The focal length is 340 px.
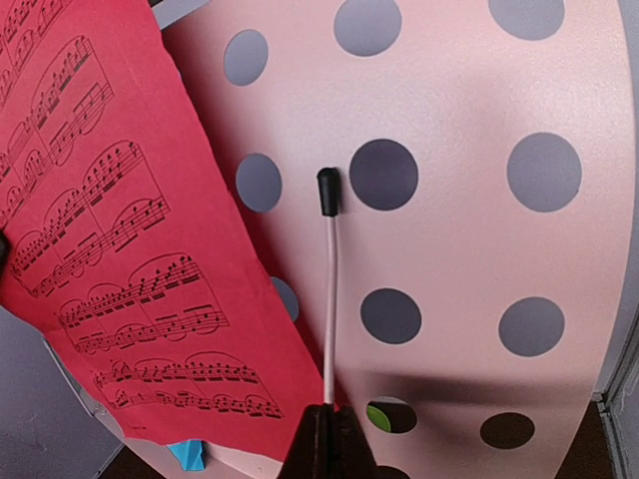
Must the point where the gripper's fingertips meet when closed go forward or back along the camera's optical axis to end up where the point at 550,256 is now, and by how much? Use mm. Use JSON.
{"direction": "back", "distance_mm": 20}

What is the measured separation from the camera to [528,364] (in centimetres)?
8.2

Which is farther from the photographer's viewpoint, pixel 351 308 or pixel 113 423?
pixel 113 423

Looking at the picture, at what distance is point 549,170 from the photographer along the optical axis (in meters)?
0.068

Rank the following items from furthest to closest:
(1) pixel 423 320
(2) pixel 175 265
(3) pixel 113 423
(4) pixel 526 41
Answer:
(3) pixel 113 423 → (2) pixel 175 265 → (1) pixel 423 320 → (4) pixel 526 41

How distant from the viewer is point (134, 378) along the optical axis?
0.171 m

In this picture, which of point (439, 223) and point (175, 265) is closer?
point (439, 223)

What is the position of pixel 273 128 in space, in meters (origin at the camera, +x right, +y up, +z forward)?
(-0.016, 0.034, 0.101)

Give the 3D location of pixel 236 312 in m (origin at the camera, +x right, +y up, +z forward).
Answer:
(-0.033, -0.029, 0.122)

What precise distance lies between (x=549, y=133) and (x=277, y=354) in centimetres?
11.4

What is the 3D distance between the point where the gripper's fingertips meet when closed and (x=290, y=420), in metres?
0.051

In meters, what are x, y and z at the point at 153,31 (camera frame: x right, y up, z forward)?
(-0.057, 0.069, 0.089)

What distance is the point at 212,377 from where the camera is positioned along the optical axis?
0.471ft

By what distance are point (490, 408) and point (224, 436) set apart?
0.139m

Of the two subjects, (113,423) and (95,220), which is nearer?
(95,220)

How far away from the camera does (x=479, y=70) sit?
0.227 ft

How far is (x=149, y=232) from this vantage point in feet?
0.397

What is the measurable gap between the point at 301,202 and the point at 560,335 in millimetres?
87

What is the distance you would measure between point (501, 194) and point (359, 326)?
0.194 feet

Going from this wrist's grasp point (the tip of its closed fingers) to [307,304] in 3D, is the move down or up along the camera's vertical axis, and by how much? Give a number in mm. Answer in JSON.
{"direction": "up", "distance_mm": 31}

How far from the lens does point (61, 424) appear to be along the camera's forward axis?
0.549 m

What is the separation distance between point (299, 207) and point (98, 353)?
0.173 meters

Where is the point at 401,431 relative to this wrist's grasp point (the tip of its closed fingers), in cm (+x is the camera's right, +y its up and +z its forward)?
(2.7, -1.9, 1.9)

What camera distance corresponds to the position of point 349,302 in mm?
105

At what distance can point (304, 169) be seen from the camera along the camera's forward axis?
10.0cm

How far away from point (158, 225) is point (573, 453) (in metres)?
0.767

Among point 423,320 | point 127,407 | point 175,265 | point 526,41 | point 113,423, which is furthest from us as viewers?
point 113,423
